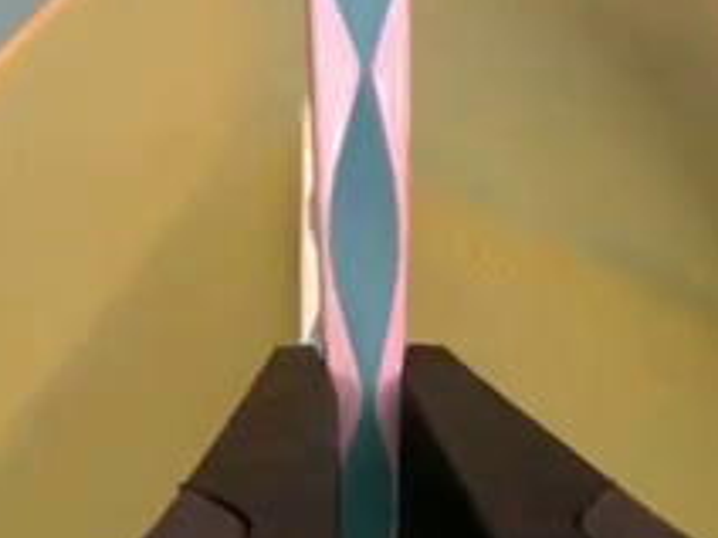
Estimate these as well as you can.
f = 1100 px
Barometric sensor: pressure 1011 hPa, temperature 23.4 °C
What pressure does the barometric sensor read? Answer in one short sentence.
The barometric sensor reads a pressure of 1011 hPa.
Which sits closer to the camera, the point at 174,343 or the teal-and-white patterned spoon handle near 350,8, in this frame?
teal-and-white patterned spoon handle near 350,8
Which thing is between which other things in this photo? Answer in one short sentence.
A long pink and teal patterned strip is between the two dark gripper fingers.
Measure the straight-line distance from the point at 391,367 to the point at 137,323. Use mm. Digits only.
96
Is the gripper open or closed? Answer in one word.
Closed
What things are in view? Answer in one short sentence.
There is a long pink and teal patterned strip, a pair of dark gripper fingers, a thin pale upright shape and a yellowish-brown surface.
